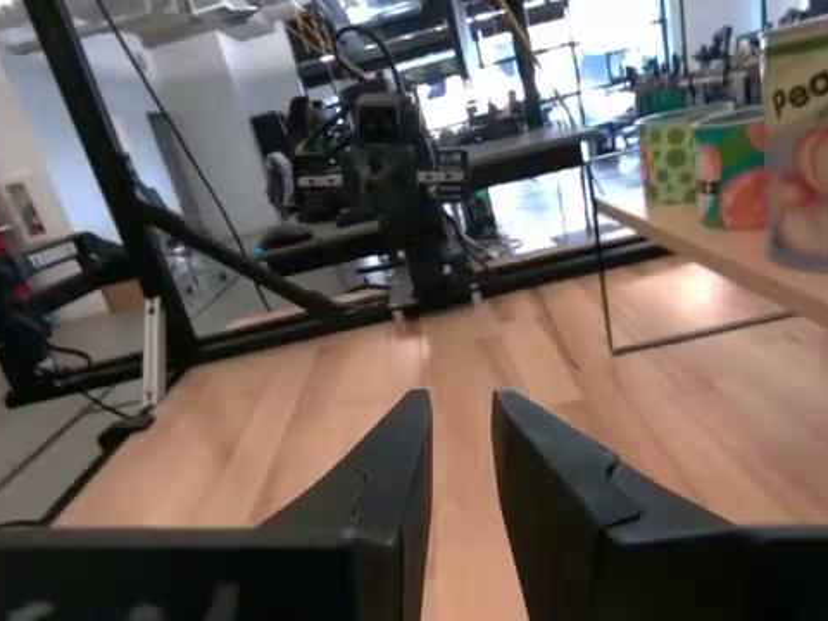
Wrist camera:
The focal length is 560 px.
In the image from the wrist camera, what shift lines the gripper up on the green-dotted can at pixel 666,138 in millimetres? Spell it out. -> One hundred sixty-one millimetres right / thirty-four millimetres up
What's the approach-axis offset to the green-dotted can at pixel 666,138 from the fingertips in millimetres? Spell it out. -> Three hundred nine millimetres
